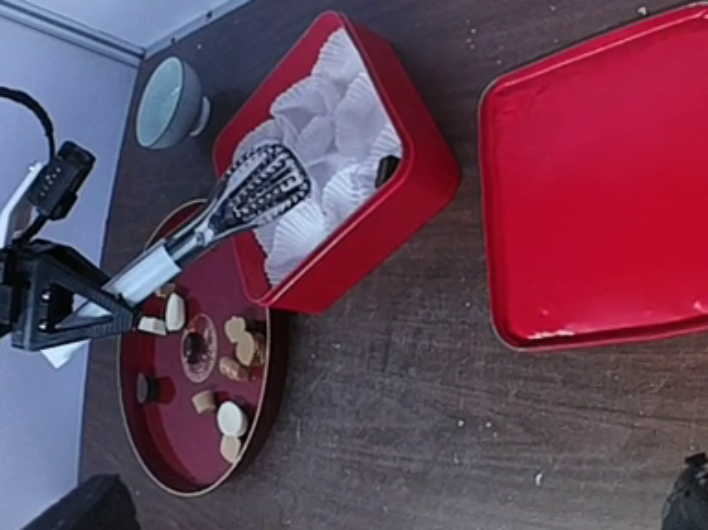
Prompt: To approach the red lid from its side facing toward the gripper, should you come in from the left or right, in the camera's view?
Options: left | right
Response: left

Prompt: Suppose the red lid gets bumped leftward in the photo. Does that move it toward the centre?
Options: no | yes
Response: yes

